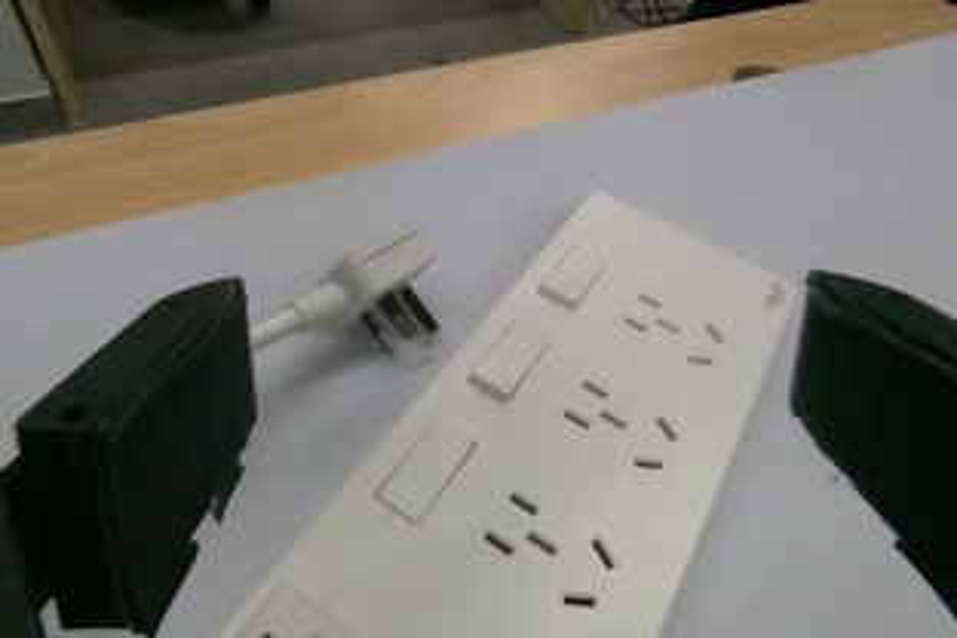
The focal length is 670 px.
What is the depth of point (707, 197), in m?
0.310
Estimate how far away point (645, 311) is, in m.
0.226
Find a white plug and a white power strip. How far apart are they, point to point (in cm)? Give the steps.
White plug: pixel (366, 283), depth ≈ 21.1 cm
White power strip: pixel (510, 522), depth ≈ 17.3 cm
Gap in the image plane ≈ 7.5 cm
Depth gap = 21.1 − 17.3 = 3.8 cm
Distance = √(gap in the image plane² + depth gap²) = √(7.5² + 3.8²) = 8.4 cm
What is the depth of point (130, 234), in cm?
26.4
